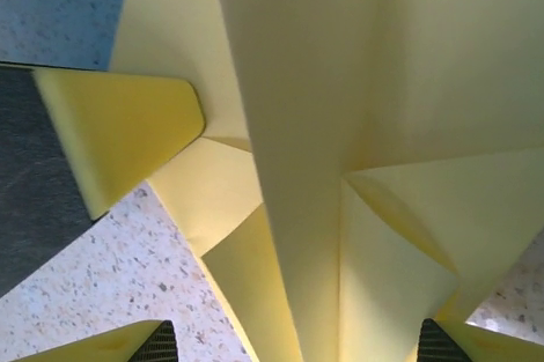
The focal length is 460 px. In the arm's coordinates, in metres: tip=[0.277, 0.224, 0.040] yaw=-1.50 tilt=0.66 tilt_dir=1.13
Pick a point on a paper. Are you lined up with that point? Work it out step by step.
Paper: at (394, 53)
Where the gripper would land if it went straight down: (320, 325)
Offset right in the image ≈ 0.010 m
Offset up in the image ≈ 0.058 m
Image right, in the arm's axes = (cos(yaw), sin(yaw)) = (cos(-1.50), sin(-1.50)) = (0.071, -0.997)
Image up, in the arm's axes = (-sin(yaw), cos(yaw)) = (0.997, 0.071)
Move = offset right × image right + offset up × image up = 0.010 × (0.071, -0.997) + 0.058 × (0.997, 0.071) = (0.059, -0.006) m
Target = tip + move = (0.277, 0.224) + (0.059, -0.006) = (0.336, 0.218) m
Distance to move = √(0.059² + (-0.006)²) = 0.059 m
Lined up (within 0.02 m)? 0.059 ≥ 0.02, so no
